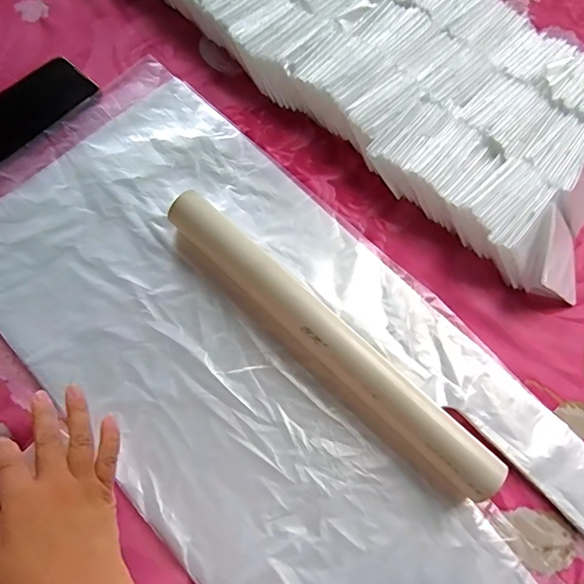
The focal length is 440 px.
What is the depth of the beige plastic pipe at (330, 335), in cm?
39.1
